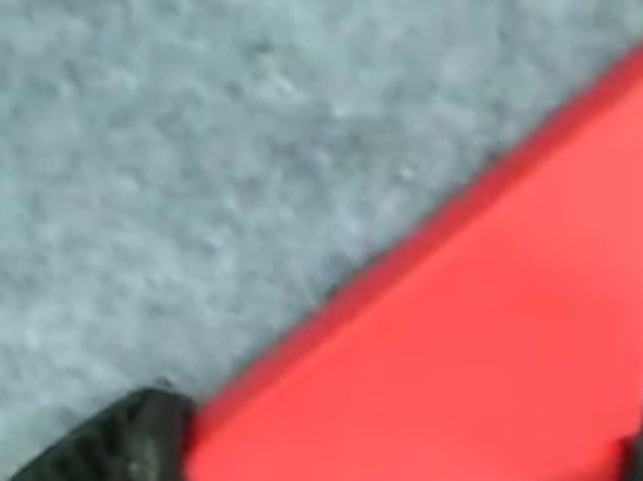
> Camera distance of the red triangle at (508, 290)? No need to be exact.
104 millimetres
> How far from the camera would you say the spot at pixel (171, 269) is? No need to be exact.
112 millimetres
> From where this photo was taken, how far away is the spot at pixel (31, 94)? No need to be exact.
105 millimetres
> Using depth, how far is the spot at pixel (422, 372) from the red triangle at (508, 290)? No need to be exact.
13 millimetres
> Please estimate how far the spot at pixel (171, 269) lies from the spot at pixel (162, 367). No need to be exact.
12 millimetres
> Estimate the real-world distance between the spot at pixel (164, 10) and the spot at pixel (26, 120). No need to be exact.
18 millimetres
